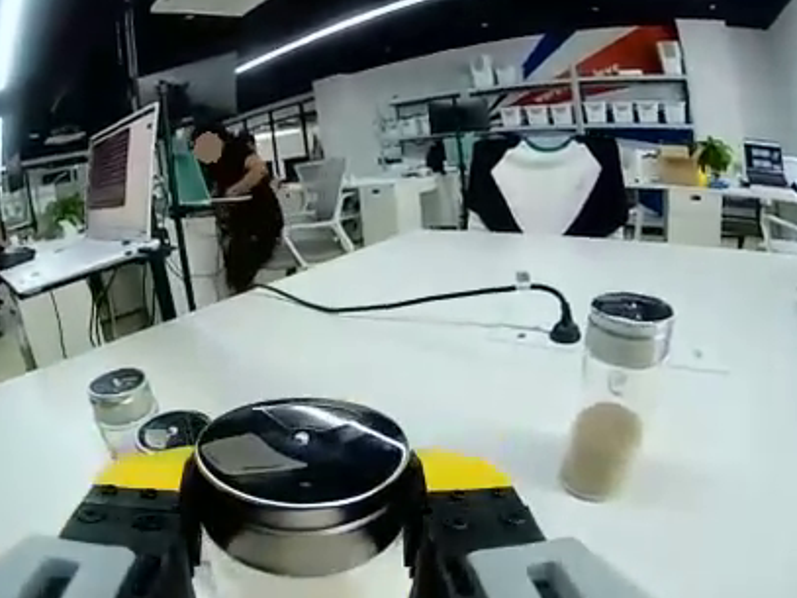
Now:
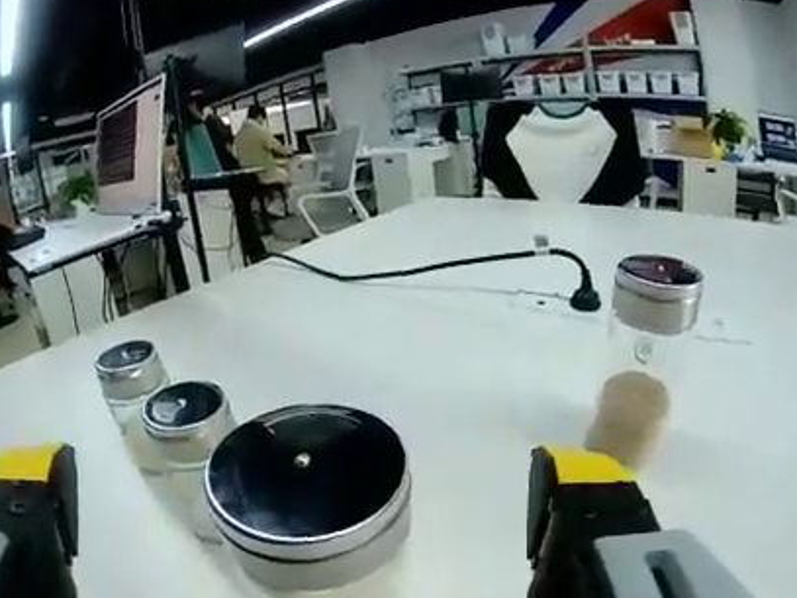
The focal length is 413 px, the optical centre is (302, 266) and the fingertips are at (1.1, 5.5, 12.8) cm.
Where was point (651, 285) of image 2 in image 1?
[622, 323]
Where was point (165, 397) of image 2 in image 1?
[156, 424]
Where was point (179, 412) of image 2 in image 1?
[169, 439]
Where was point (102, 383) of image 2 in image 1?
[94, 408]
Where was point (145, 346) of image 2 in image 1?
[137, 374]
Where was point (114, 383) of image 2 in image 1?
[106, 408]
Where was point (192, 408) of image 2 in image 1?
[182, 436]
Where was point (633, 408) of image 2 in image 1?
[606, 438]
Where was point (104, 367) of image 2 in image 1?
[96, 393]
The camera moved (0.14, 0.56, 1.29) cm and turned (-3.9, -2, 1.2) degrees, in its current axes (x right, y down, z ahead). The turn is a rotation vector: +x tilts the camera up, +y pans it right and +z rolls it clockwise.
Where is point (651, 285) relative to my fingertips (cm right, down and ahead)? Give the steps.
Same point in image 1: (622, 323)
Lens distortion: too large to triangulate
Depth by eye ≈ 14.6 cm
Right of the camera ≈ 16.9 cm
Down from the camera ≈ 0.9 cm
Offset = (right, down, depth) - fingertips = (16.9, 0.9, 14.6) - (1.1, 5.5, 12.8) = (15.8, -4.6, 1.8) cm
Between the fingers? no
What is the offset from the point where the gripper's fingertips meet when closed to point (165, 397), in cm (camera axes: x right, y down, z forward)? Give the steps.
Same point in image 1: (156, 424)
Lens distortion: too large to triangulate
Depth by eye ≈ 19.3 cm
Right of the camera ≈ -6.9 cm
Down from the camera ≈ 6.6 cm
Offset = (right, down, depth) - fingertips = (-6.9, 6.6, 19.3) - (1.1, 5.5, 12.8) = (-8.0, 1.1, 6.5) cm
Between the fingers? no
